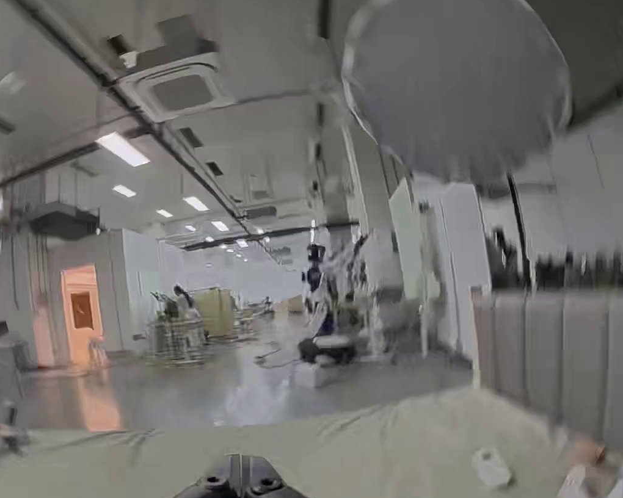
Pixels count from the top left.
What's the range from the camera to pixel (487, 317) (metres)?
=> Approx. 1.143 m.
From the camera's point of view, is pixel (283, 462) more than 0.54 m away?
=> Yep.
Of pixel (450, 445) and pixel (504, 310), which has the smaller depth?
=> Pixel (450, 445).
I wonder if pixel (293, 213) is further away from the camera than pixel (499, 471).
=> Yep.
